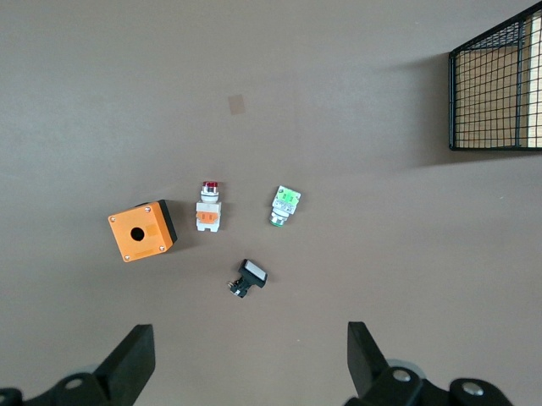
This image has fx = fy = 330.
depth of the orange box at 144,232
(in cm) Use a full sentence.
From the look of it, the orange box at 144,232 is 50.2 cm from the camera.
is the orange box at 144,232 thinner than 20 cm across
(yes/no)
Yes
